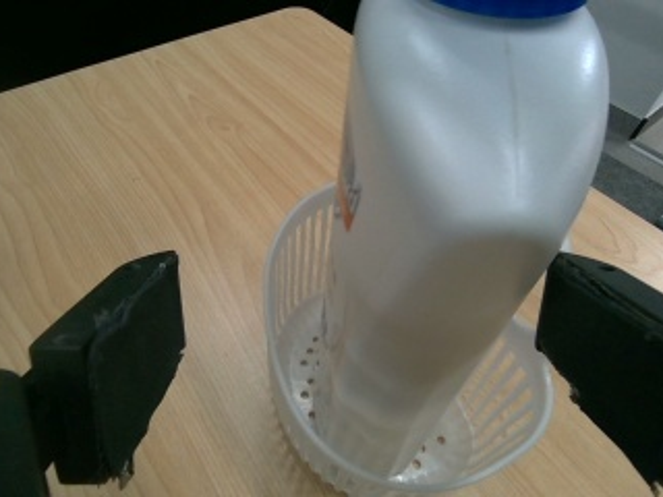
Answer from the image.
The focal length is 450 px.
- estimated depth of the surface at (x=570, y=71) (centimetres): 8
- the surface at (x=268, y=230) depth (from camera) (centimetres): 32
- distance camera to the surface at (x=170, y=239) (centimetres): 31
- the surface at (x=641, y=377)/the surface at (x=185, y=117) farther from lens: surface at (x=185, y=117)
